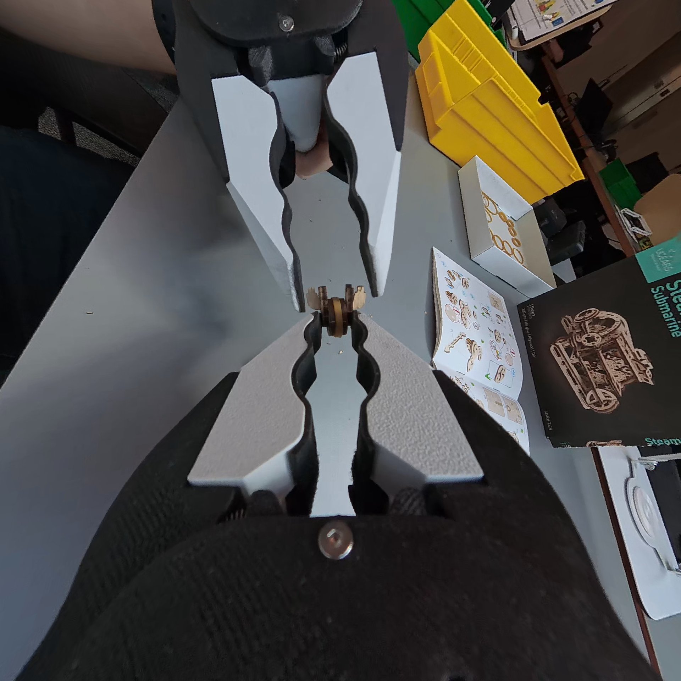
The depth gap between the spot at (389, 349) and the farther spot at (68, 380) is 2.6 cm.
From the lens, the spot at (228, 1) is about 11.4 cm away.
Along the camera's viewing axis, the spot at (618, 45) is 472.0 cm out.
The spot at (31, 333) and the spot at (28, 446) differ in depth, and the closer of them is the spot at (28, 446).
From where the picture was taken, the spot at (529, 166) is about 47.6 cm away.
